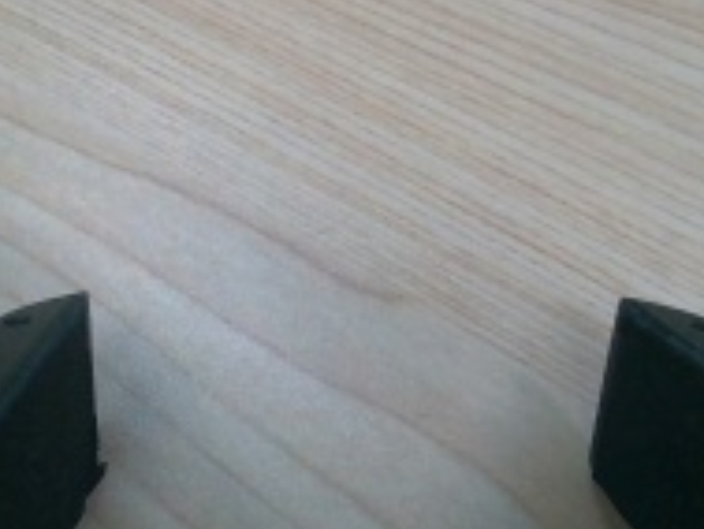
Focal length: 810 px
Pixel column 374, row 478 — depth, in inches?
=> 4.1 inches
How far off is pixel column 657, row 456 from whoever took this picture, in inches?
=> 3.2 inches
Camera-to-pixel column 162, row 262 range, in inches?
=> 4.7 inches
